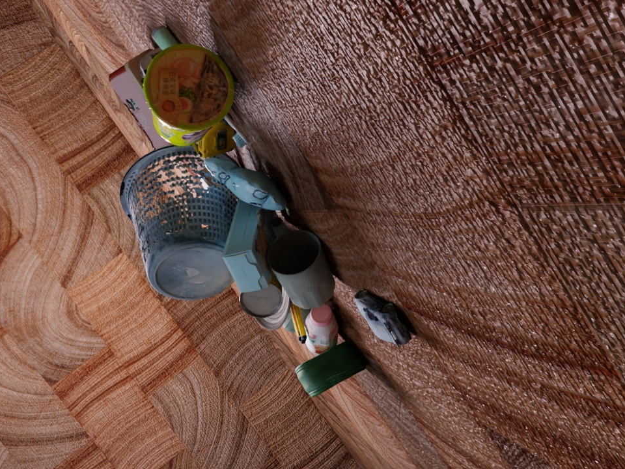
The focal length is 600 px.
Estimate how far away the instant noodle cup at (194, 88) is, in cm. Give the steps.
Edges: (188, 44), (188, 145)
Actual span ≈ 13.4 cm
Span in the image = 145 − 44 = 101 px
Distance from the camera = focal length × actual span / span in the image = 600 × 13.4 / 101 = 79.6 cm
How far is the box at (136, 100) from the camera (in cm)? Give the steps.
Edges: (147, 49), (158, 149)
Actual span ≈ 18.0 cm
Span in the image = √((158 − 147)² + (149 − 49)²) = 101 px
Distance from the camera = focal length × actual span / span in the image = 600 × 18.0 / 101 = 106.9 cm
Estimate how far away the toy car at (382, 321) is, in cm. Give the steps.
Edges: (365, 289), (401, 345)
Actual span ≈ 9.0 cm
Span in the image = √((401 − 365)² + (345 − 289)²) = 67 px
Distance from the camera = focal length × actual span / span in the image = 600 × 9.0 / 67 = 80.6 cm
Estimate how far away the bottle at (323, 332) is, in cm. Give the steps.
Edges: (321, 305), (322, 352)
Actual span ≈ 9.3 cm
Span in the image = √((322 − 321)² + (352 − 305)²) = 47 px
Distance from the camera = focal length × actual span / span in the image = 600 × 9.3 / 47 = 118.7 cm
